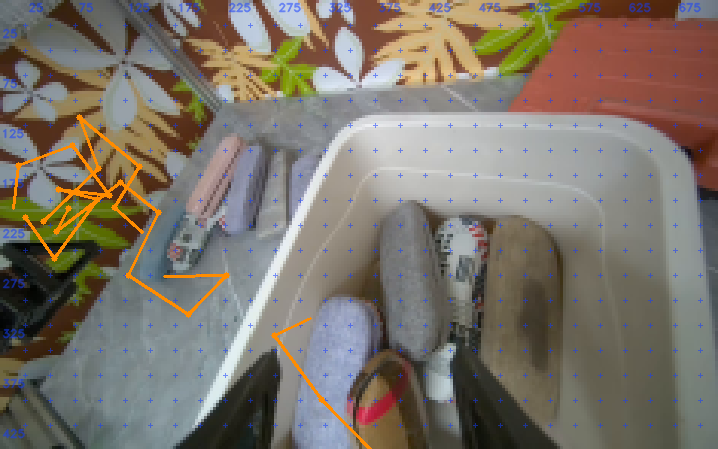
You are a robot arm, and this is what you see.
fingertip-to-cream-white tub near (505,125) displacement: 10 cm to the right, 7 cm up, 13 cm forward
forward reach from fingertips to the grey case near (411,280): 11 cm
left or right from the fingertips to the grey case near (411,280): right
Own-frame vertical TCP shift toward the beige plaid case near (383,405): down
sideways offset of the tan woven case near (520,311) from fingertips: 13 cm to the right
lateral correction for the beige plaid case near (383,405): right
